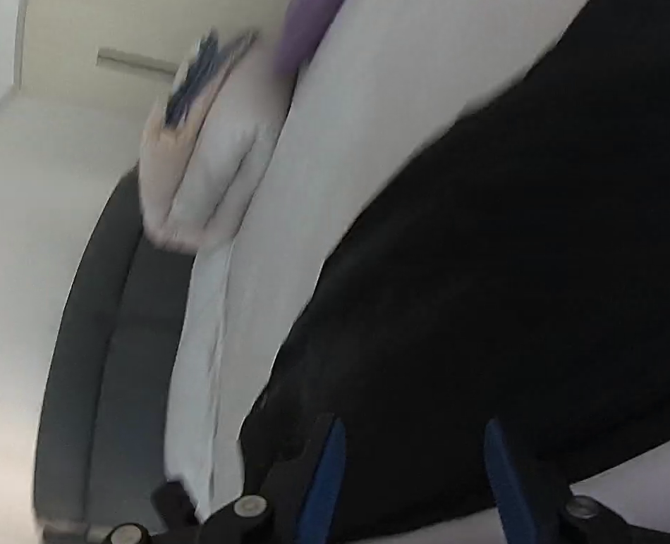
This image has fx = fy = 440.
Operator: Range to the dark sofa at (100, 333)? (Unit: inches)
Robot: That's 63.7 in.
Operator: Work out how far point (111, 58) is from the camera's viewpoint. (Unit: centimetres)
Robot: I'd say 248.0 cm.
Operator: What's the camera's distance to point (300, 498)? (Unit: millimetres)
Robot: Around 81 mm.
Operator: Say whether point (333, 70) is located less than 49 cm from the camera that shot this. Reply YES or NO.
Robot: NO
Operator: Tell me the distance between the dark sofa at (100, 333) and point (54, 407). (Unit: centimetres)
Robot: roughly 37.8 cm
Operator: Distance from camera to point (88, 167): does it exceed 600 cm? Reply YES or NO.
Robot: NO
